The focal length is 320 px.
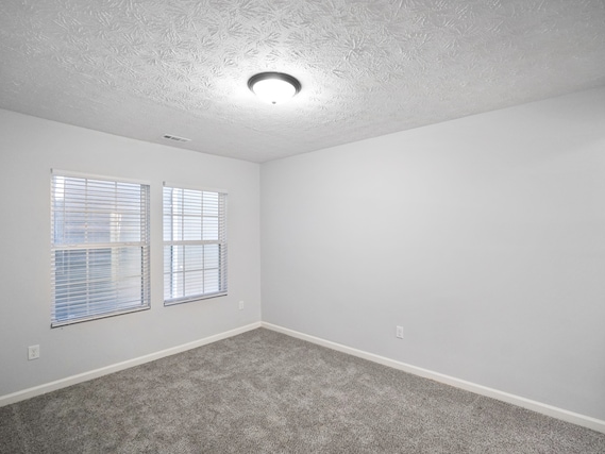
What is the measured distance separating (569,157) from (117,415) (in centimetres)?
399

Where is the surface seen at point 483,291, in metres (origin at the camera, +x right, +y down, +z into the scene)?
(1.59, 0.57, 2.79)

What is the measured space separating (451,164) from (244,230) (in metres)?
2.83

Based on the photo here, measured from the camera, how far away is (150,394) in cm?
278

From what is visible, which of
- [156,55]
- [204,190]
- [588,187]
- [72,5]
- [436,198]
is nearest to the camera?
[72,5]

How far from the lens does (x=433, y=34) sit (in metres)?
1.64

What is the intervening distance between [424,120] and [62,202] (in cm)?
348

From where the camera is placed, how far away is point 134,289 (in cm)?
348

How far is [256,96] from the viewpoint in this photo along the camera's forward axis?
2334 millimetres

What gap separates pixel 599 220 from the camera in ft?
7.48

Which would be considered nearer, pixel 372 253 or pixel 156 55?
pixel 156 55

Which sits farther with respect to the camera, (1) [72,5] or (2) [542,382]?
(2) [542,382]

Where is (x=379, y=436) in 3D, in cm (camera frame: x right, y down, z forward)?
(54, 147, 221)

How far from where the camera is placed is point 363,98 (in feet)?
7.99

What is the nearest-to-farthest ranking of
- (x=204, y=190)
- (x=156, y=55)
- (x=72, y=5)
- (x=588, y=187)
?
1. (x=72, y=5)
2. (x=156, y=55)
3. (x=588, y=187)
4. (x=204, y=190)

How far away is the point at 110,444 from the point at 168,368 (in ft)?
3.94

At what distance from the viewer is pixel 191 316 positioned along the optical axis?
3.94 meters

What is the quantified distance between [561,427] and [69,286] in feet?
14.0

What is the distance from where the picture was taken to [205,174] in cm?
412

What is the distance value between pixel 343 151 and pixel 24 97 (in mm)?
2948

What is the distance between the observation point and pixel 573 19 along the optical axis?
1.53 meters

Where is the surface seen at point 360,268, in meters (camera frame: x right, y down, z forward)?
(0.67, 0.48, 3.64)
